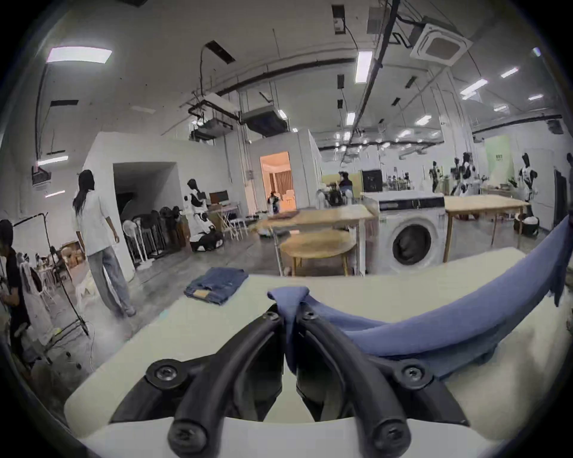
- measured distance point 153,280 to point 364,213 (m): 3.07
- distance point 400,306 to point 390,302 (m): 0.04
- point 195,245 z distance from camera (m): 3.20
- point 406,264 camera range (m): 1.11
- depth to point 400,306 (m): 0.45
